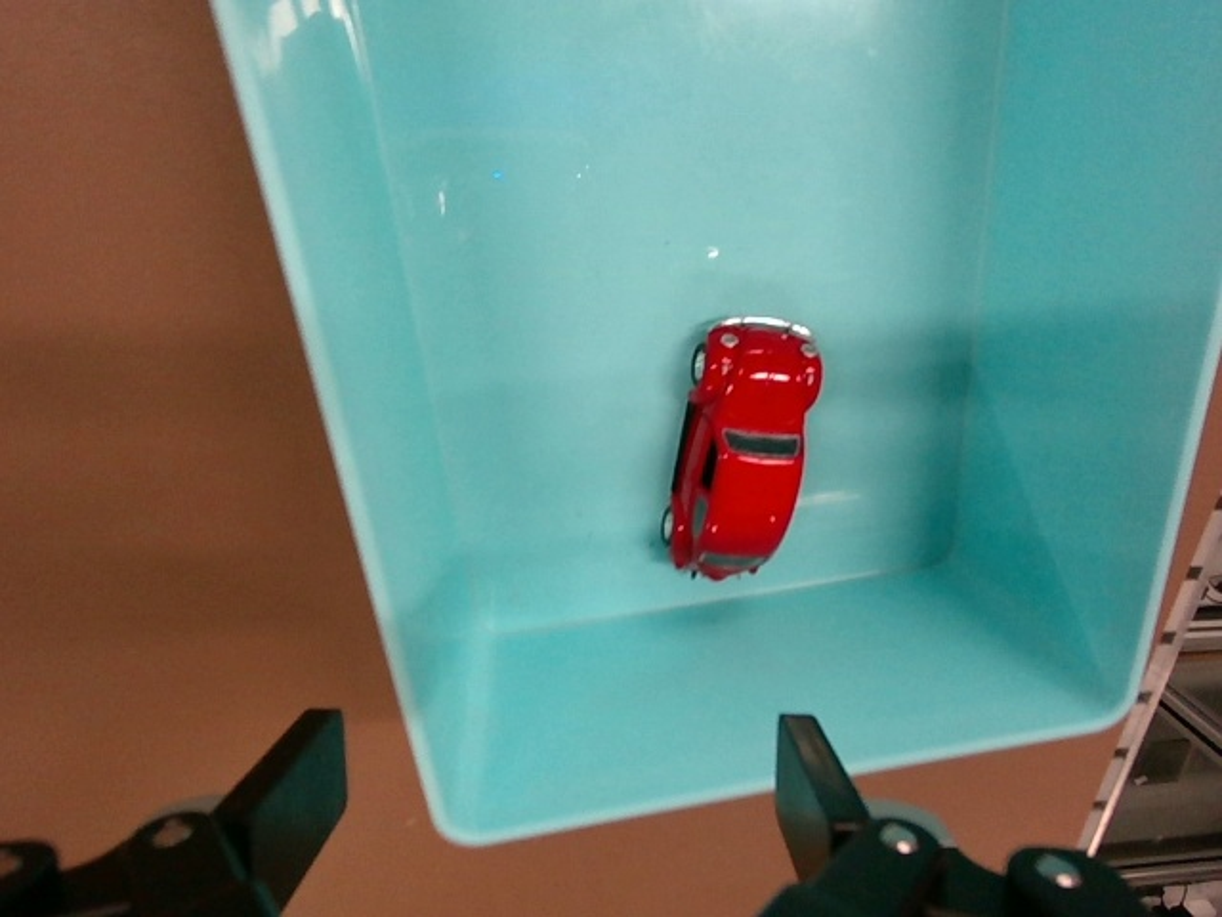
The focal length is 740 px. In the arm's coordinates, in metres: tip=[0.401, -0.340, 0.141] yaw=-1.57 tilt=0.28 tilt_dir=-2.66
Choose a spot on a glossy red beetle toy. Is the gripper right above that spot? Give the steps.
Glossy red beetle toy: at (741, 447)
Going straight down, the gripper lands at: (535, 480)
Gap right in the image ≈ 0.074 m
Gap up in the image ≈ 0.022 m
Image right, in the arm's axes = (cos(yaw), sin(yaw)) = (cos(-1.57), sin(-1.57)) = (0.001, -1.000)
Image up, in the arm's axes = (-sin(yaw), cos(yaw)) = (1.000, 0.001)
Move = gap right × image right + gap up × image up = 0.074 × (0.001, -1.000) + 0.022 × (1.000, 0.001) = (0.022, -0.074) m
New position = tip + move = (0.401, -0.340) + (0.022, -0.074) = (0.423, -0.414) m
Length of the move = √(0.022² + (-0.074)²) = 0.077 m
Lined up (within 0.02 m)? 0.077 ≥ 0.02, so no
